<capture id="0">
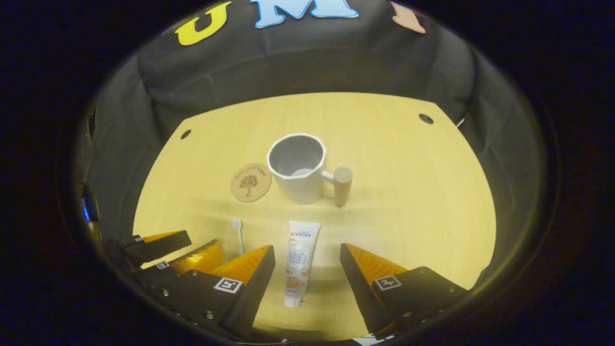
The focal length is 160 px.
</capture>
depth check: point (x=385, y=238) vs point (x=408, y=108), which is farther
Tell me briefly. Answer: Farther: point (x=408, y=108)
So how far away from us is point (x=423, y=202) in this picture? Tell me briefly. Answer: 8.3 inches or so.
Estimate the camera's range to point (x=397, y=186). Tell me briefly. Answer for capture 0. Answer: About 9.2 inches from the camera.
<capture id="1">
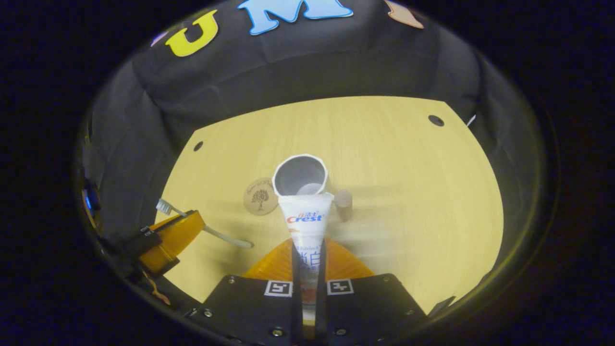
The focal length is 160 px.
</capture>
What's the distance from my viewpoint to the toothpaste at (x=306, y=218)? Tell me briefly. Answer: Around 4.9 inches.
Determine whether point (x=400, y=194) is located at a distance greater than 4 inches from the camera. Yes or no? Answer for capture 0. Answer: Yes
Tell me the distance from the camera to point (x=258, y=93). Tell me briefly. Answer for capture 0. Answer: Roughly 22.4 inches from the viewpoint.
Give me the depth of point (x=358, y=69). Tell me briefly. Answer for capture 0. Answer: 18.0 inches.
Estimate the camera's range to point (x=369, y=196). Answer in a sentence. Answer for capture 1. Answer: I'd say 9.6 inches.
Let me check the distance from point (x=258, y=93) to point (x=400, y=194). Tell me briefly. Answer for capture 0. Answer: Best guess: 27.0 inches.
